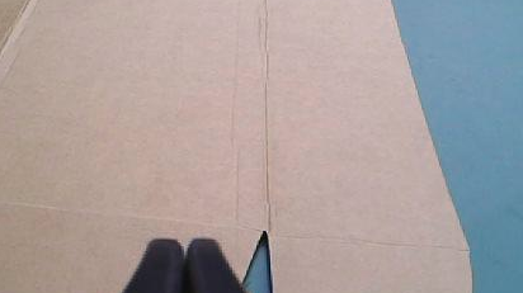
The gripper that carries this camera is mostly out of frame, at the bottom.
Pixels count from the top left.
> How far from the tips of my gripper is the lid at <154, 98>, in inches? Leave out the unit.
11.7
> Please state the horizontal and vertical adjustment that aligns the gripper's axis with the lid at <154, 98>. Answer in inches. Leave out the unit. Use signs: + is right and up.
(-0.7, -2.4)
